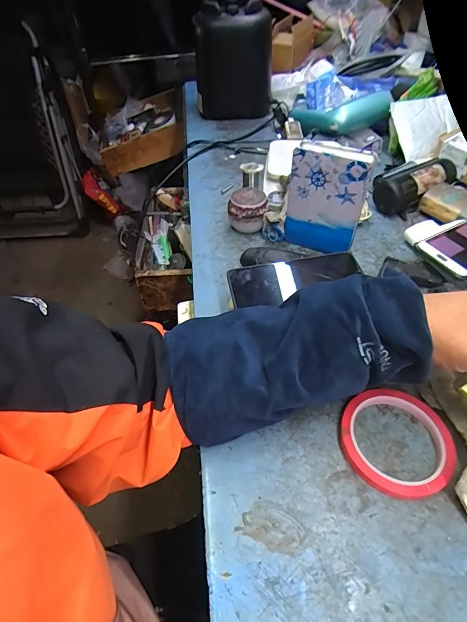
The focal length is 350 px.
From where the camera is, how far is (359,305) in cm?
28.6

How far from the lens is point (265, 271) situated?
431mm

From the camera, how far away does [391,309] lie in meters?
0.28

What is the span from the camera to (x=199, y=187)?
662 mm

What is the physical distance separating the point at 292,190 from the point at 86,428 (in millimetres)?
390

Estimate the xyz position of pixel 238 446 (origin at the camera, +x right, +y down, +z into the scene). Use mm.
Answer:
(4, 130, 339)

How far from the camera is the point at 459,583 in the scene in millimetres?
269

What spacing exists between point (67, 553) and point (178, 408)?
0.12 m

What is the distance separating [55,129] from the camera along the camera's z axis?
156.5 centimetres

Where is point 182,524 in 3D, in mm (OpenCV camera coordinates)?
(-81, 338, 558)

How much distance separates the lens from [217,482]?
317 millimetres

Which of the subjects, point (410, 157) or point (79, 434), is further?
point (410, 157)

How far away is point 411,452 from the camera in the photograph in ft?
1.09

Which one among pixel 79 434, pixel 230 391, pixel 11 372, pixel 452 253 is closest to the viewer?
pixel 11 372

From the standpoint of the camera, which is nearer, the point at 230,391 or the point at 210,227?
the point at 230,391

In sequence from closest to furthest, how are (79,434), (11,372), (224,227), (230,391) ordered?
(11,372) → (79,434) → (230,391) → (224,227)

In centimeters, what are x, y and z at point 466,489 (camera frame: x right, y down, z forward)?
(18.6, 14.2, 28.4)

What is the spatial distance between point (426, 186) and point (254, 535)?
1.816 ft

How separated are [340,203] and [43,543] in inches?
17.48

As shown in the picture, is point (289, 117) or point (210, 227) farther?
point (289, 117)

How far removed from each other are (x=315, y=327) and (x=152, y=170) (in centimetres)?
167.4

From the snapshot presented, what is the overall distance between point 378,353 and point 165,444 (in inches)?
7.43

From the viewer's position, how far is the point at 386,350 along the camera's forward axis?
285 millimetres
